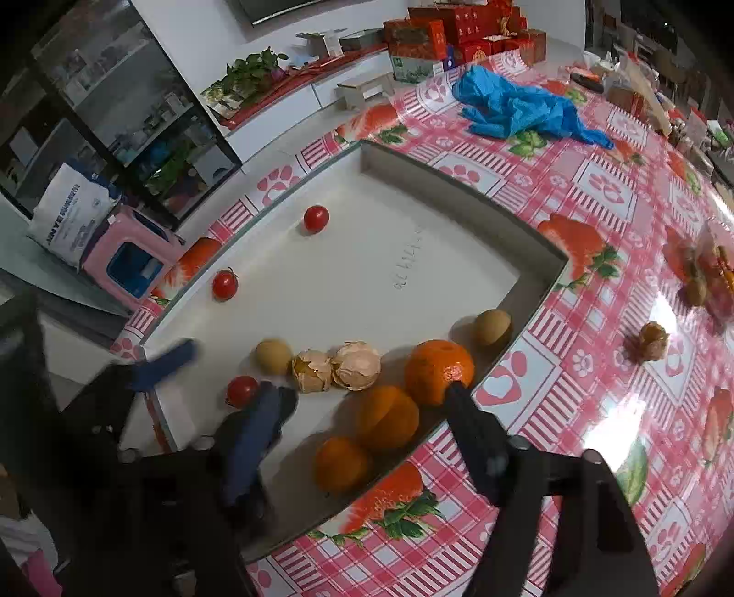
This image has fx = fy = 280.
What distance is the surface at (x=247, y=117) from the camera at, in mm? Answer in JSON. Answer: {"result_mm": 1045}
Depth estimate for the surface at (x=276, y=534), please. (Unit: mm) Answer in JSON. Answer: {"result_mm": 148}
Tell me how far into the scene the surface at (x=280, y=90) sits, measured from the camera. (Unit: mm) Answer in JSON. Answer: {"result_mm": 1078}
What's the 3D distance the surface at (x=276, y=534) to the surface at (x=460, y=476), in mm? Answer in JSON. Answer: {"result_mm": 133}
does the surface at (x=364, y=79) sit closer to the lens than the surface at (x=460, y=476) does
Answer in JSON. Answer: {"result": false}
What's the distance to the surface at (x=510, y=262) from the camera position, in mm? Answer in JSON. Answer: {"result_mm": 184}
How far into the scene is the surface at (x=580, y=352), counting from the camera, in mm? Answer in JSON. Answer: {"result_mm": 150}
